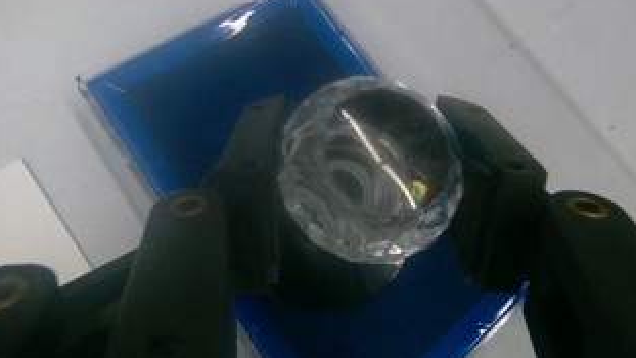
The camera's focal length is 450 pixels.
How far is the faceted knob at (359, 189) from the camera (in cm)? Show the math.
Actual span ≈ 3.5 cm
Opposite edges: (329, 251), (409, 91)
Apparent span = √((409 − 329)² + (251 − 91)²) = 179 px
Depth = focal length × actual span / apparent span = 450 × 3.5 / 179 = 8.8 cm
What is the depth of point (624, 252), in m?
0.061
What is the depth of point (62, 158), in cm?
14.2
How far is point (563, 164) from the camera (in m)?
0.178
